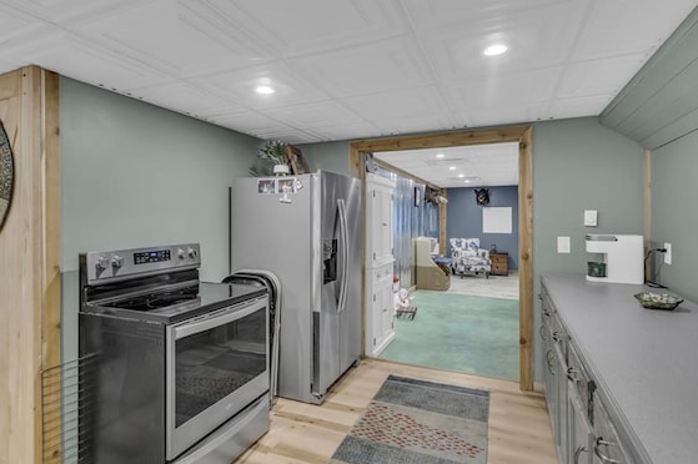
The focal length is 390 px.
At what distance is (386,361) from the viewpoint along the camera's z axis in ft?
12.7

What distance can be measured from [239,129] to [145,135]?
923 millimetres

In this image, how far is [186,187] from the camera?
2880 millimetres

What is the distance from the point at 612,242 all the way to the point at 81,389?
337 cm

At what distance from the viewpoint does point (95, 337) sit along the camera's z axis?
80.8 inches

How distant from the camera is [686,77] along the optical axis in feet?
5.77

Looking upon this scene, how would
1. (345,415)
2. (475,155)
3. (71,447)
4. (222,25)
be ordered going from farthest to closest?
(475,155), (345,415), (71,447), (222,25)

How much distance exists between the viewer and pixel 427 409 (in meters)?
2.93

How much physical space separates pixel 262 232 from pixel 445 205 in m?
8.45

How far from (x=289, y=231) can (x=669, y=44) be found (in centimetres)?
241

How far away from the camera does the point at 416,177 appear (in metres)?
8.10

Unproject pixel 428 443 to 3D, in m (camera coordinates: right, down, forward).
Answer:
(0.50, 1.33, 2.50)

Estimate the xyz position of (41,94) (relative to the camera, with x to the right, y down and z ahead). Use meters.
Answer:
(-1.57, -0.71, 1.94)

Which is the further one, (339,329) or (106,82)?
(339,329)

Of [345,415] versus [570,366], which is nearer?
[570,366]

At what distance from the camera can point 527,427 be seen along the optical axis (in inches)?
106

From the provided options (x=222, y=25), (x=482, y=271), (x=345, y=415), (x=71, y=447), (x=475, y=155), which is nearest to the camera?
(x=222, y=25)

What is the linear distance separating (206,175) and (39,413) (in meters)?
1.82

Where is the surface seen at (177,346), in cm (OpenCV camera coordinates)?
(-83, 55, 187)

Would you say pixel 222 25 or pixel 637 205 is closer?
pixel 222 25

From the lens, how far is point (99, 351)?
2.05 meters

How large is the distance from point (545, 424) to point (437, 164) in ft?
13.5

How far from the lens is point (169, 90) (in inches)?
91.2
